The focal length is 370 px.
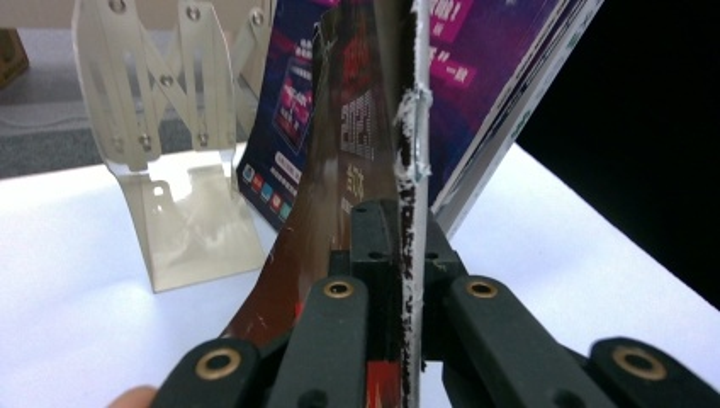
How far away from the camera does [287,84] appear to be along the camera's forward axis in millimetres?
291

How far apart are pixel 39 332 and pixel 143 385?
7.9 centimetres

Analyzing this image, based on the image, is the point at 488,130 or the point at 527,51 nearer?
the point at 527,51

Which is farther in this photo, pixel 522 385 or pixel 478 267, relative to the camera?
pixel 478 267

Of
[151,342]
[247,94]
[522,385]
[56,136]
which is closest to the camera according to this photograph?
[522,385]

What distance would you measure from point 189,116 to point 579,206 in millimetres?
461

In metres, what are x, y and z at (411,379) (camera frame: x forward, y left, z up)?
(0.075, -0.011, -0.036)

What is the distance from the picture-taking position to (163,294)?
26.8 centimetres

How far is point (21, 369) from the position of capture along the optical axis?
0.714 ft

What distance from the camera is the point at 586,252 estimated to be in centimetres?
40.5

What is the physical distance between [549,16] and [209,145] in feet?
0.97

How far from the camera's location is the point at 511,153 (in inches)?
20.78

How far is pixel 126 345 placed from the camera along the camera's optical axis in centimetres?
23.9

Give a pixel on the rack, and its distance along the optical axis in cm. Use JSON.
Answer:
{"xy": [170, 153], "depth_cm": 35.9}

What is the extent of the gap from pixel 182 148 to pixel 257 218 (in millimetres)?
110

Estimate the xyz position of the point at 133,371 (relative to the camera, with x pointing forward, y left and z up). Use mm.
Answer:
(229, 142, -105)

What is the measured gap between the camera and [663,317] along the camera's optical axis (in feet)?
1.18

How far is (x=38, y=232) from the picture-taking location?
0.931ft
